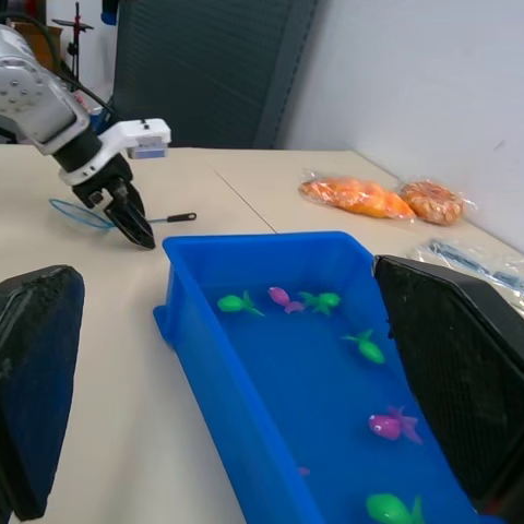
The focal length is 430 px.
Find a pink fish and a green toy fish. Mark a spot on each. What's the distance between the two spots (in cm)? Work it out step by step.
Pink fish: at (276, 294), depth ~ 40.7 cm
Green toy fish: at (385, 508), depth ~ 24.6 cm
Offset across the image ~ 11.8 cm
Depth offset = 40.7 - 24.6 = 16.1 cm
Distance = sqrt(offset across the image**2 + depth offset**2) = sqrt(11.8**2 + 16.1**2) = 20.0 cm
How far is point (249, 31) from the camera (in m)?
0.974
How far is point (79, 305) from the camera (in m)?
0.096
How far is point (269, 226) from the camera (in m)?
0.574
